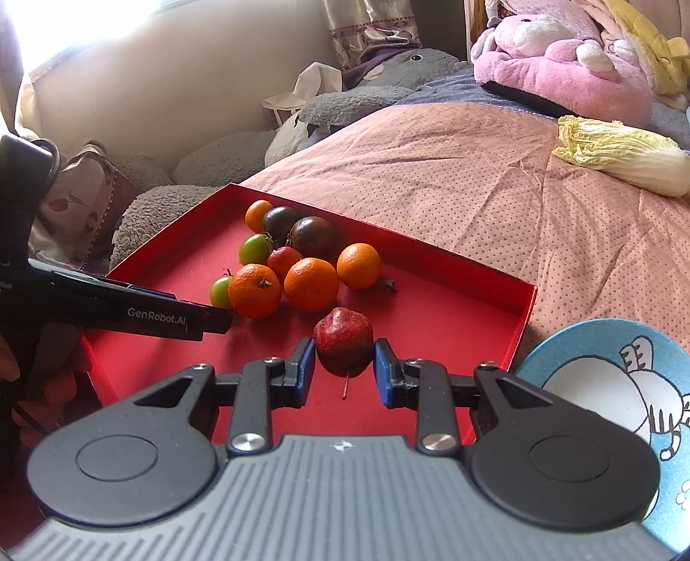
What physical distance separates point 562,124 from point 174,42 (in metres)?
1.235

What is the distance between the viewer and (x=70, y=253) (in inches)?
24.67

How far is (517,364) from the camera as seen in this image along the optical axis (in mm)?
184

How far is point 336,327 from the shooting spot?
13.3 centimetres

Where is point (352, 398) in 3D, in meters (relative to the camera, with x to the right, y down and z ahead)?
(0.005, 0.079, 0.190)

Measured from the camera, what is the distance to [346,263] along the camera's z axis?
0.778ft

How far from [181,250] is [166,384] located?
0.285 meters

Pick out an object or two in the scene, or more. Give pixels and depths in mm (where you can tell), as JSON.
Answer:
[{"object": "napa cabbage", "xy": [620, 157]}, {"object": "pink dotted blanket", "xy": [453, 172], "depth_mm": 342}, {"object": "speckled red fruit", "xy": [343, 340], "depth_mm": 130}, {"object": "blue plate", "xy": [604, 388], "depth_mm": 154}, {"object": "pink plush", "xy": [561, 64], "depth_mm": 354}]

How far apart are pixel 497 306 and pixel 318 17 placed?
154.0cm

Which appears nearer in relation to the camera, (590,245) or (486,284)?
(486,284)

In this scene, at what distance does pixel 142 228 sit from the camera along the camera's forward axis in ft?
2.082

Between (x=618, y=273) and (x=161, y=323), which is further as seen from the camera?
(x=618, y=273)

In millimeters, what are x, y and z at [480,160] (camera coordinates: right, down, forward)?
(166, -135, 354)

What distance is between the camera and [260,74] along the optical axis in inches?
44.72

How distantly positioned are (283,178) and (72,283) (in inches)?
12.81

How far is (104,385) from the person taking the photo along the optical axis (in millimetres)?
191

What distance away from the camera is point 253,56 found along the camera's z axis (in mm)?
1078

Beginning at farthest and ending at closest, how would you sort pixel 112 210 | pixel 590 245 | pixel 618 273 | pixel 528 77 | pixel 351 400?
pixel 112 210, pixel 528 77, pixel 590 245, pixel 618 273, pixel 351 400
